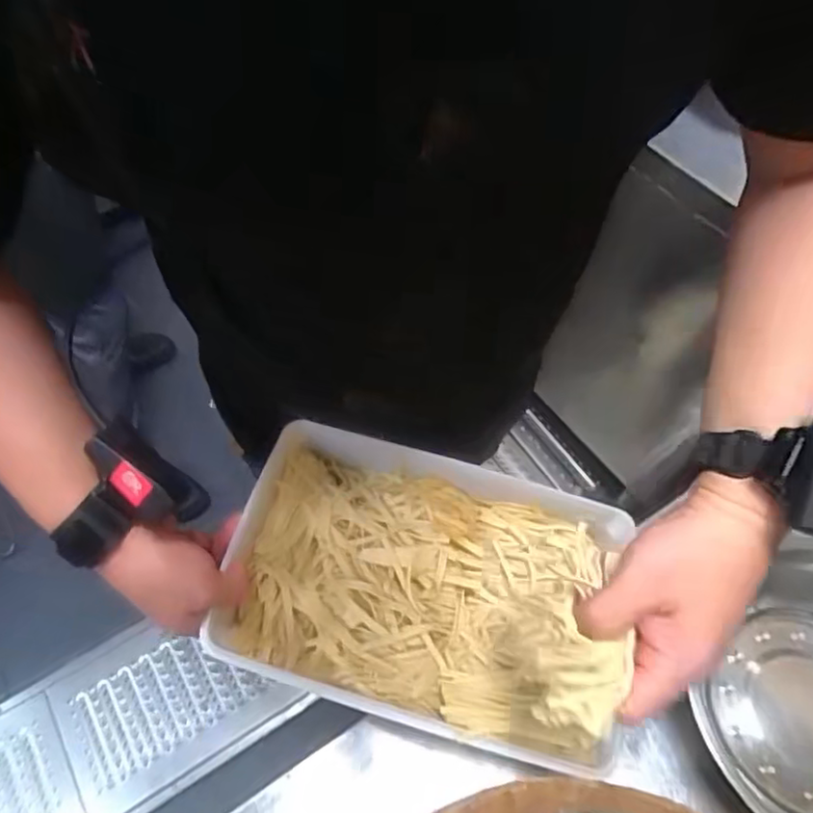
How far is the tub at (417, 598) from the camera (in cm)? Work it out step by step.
Edge pixels: (227, 548), (633, 671)
Physical span ~ 33.6 cm
Span in the image = sqrt((633 - 227)**2 + (671 - 548)**2) = 424 px
Focal length ~ 630 px
Distance = focal length * physical span / span in the image = 630 * 33.6 / 424 = 49.9 cm
